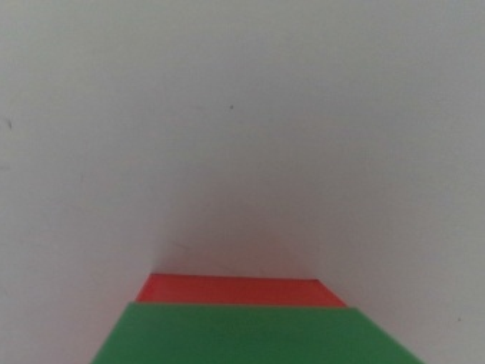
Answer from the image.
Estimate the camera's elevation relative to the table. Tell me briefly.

The camera is 7.1 inches above the table.

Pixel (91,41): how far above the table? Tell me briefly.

Measured up from the table, pixel (91,41) is at 0.0 inches.

